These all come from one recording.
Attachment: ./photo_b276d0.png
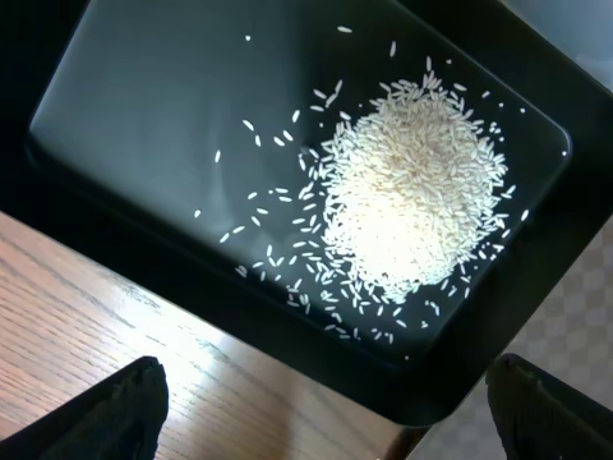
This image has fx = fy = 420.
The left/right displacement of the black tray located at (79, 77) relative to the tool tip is 11.9cm left.
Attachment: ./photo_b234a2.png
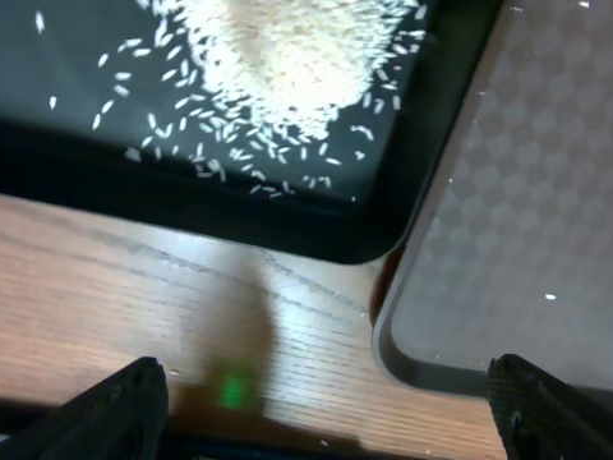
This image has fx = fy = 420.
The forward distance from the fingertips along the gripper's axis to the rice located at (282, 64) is 13.0cm.
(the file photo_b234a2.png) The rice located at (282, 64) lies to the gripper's left.
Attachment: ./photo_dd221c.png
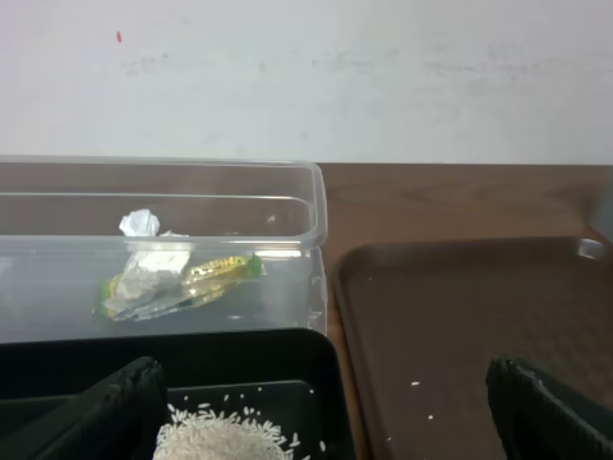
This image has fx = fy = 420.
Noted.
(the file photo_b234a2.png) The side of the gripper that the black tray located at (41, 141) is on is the left.
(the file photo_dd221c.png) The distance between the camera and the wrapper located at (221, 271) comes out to 28.6cm.
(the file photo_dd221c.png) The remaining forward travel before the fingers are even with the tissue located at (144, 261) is 17.0cm.
